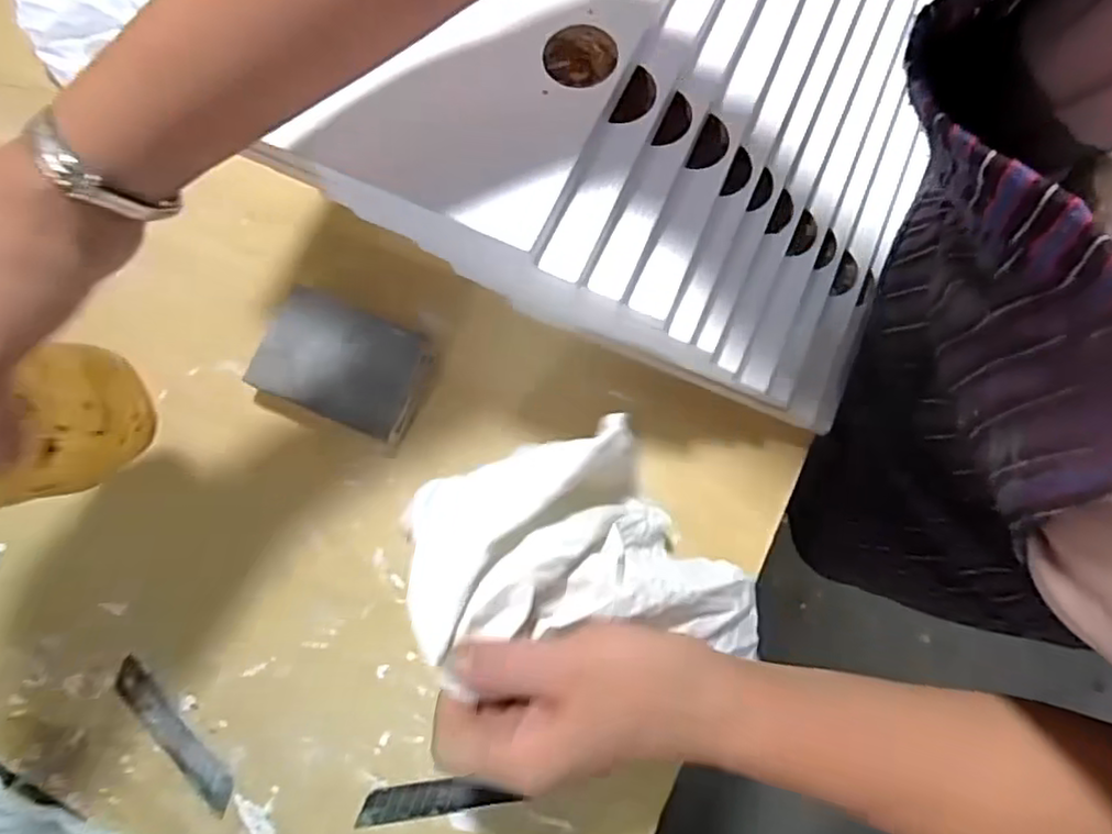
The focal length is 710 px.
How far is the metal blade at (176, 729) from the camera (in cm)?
39.6
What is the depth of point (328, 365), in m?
0.430
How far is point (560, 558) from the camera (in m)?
0.318
